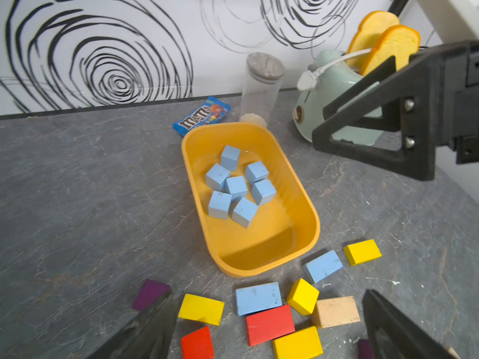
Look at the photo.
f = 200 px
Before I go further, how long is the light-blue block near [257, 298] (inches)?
approximately 2.3 inches
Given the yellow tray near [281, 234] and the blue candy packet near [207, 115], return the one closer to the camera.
the yellow tray
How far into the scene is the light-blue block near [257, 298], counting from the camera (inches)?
approximately 10.6 inches
